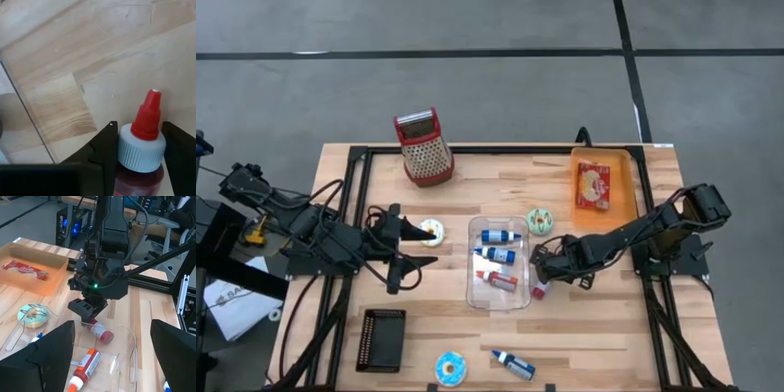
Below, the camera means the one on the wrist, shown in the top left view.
The surface at (156, 106) is at a depth of 0.09 meters.
Measured from the camera, the surface at (59, 108) is 0.14 meters away.
Of the surface at (180, 162) and the surface at (61, 90), the more distant from the viewpoint is the surface at (61, 90).
distance from the red nozzle near (149, 115) to the surface at (56, 162) is roughly 0.10 meters
